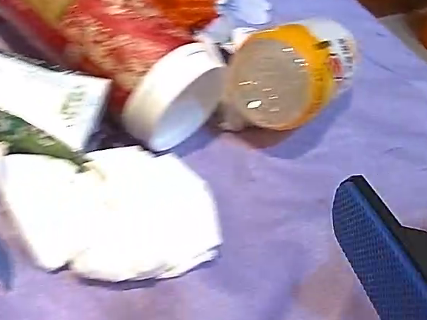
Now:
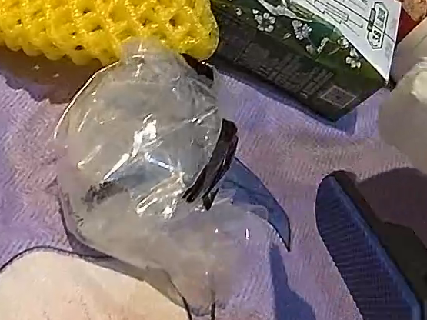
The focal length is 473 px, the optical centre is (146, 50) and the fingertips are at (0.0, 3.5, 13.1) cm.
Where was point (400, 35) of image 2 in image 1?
[112, 106]
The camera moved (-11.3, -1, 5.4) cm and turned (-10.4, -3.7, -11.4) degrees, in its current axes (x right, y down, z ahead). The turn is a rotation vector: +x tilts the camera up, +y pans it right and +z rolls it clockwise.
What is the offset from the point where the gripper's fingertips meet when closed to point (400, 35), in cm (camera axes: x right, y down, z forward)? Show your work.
Same point in image 1: (112, 106)
Lens distortion: too large to triangulate
Depth ≈ 19.2 cm
Right of the camera ≈ 11.5 cm
Down from the camera ≈ -0.7 cm
Offset = (right, down, depth) - fingertips = (11.5, -0.7, 19.2) - (0.0, 3.5, 13.1) = (11.5, -4.2, 6.1) cm
Is that point where the fingertips would close? no
